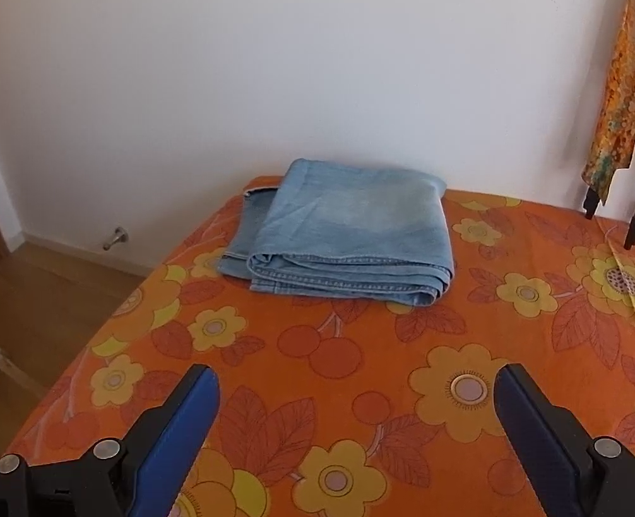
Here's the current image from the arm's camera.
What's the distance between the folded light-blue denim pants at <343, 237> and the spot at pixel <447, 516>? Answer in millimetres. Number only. 320
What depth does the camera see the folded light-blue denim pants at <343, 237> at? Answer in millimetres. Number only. 455
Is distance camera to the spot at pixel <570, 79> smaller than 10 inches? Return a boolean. False
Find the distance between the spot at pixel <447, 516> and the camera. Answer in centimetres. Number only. 21.8
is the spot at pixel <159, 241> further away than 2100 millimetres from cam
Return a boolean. False
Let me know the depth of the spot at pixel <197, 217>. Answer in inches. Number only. 33.8
